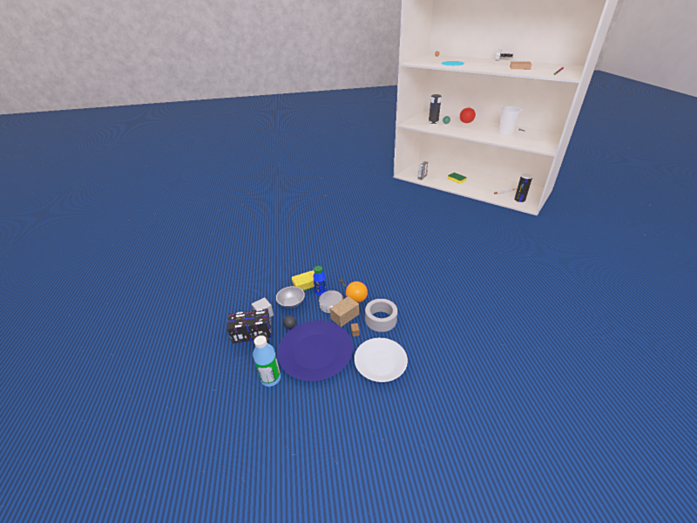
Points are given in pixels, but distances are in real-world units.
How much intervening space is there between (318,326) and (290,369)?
0.178 meters

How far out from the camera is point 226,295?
1.333 m

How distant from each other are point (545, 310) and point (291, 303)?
0.872 m

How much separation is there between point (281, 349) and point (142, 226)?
1.098 m

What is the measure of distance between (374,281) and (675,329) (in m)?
0.974

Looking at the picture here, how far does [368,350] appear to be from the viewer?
1.101 metres

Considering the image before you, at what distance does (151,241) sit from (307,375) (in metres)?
1.058

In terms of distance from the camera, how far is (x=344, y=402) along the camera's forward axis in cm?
98.0

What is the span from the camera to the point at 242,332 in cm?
112.9

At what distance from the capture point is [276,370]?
1.009 m

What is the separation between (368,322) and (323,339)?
6.10 inches

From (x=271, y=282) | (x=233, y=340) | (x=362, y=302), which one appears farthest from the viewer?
(x=271, y=282)

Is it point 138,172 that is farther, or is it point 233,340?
point 138,172

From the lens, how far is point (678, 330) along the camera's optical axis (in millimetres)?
1133

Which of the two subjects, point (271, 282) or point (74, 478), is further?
point (271, 282)

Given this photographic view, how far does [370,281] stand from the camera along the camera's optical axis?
1.364m

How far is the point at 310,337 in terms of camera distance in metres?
1.156

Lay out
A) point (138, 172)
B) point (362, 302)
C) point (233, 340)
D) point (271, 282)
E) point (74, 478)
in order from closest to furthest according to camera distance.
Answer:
point (74, 478), point (233, 340), point (362, 302), point (271, 282), point (138, 172)

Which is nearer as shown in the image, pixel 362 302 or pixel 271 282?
pixel 362 302

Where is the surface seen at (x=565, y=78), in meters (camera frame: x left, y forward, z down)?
(-0.829, 1.379, -0.702)

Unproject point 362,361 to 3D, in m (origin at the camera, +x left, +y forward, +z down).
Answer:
(-0.043, 1.072, 0.297)

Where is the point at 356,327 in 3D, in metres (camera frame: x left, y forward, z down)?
(-0.027, 1.156, 0.211)

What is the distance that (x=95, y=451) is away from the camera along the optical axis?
89.9 centimetres
